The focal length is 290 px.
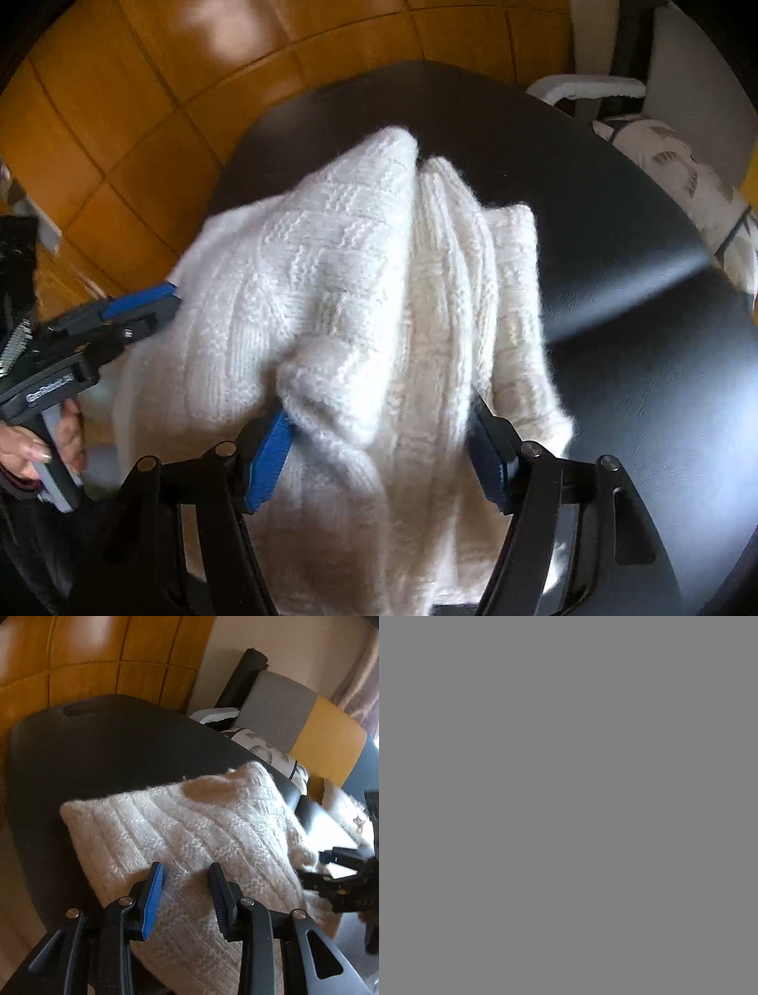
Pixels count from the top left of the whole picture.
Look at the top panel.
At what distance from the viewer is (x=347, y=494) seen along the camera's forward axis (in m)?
0.090

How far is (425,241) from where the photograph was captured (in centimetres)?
12.3

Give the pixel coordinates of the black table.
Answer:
(640,332)

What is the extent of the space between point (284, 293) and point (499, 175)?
22.7 centimetres

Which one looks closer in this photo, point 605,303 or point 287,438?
point 287,438

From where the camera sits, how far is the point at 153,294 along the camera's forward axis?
0.139 metres

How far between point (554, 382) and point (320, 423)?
12.7 centimetres

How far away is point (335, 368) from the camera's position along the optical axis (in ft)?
0.315

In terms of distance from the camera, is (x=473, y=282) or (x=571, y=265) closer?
(x=473, y=282)

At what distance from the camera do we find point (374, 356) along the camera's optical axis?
10.0 cm

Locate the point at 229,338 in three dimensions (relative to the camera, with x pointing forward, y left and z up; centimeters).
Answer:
(11.5, 6.2, -1.0)

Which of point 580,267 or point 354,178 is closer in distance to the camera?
point 354,178

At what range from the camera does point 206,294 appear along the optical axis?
129mm

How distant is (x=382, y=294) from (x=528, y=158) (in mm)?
250

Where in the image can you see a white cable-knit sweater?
(360, 294)

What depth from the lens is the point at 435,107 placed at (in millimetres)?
339

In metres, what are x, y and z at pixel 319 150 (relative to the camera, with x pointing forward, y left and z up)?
(0.363, 0.077, 0.236)

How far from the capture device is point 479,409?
9.0cm

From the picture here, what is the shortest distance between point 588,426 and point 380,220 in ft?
0.492
